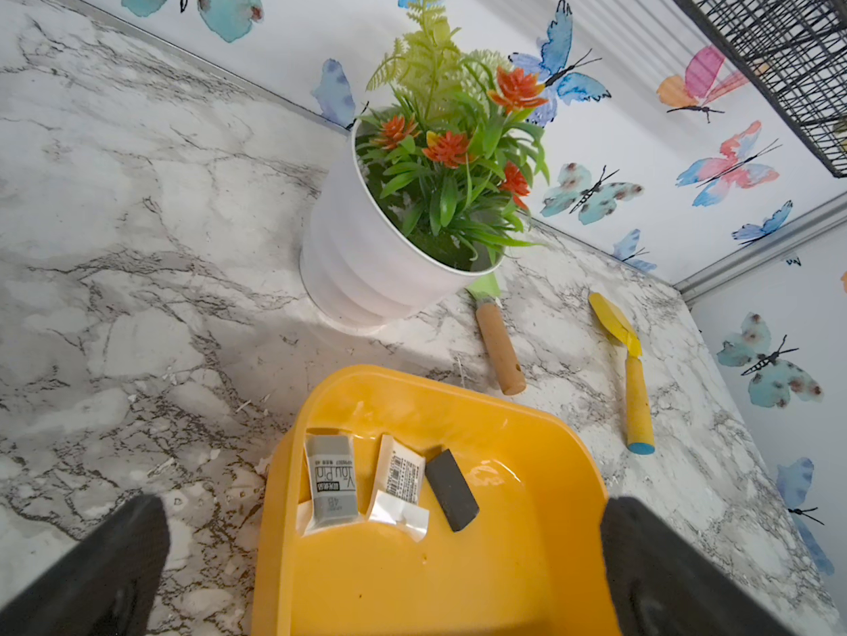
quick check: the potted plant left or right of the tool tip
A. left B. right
B.
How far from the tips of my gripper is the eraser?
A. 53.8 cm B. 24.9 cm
B.
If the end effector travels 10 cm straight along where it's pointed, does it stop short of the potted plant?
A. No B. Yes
B.
